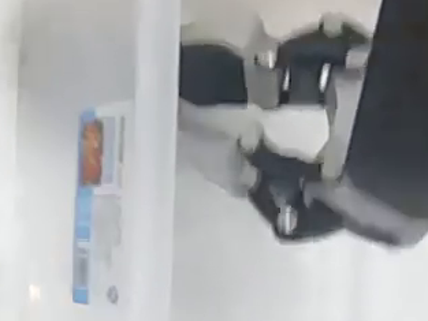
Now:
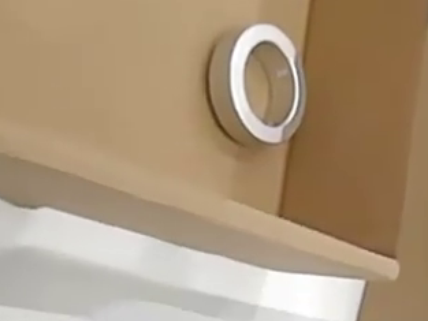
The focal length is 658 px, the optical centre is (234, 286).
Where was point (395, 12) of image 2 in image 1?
out of view
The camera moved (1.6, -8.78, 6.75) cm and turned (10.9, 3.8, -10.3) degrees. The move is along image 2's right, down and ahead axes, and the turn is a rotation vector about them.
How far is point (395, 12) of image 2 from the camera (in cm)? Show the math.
Match in image 1: out of view, so can't triangulate
Depth ≈ 29.0 cm
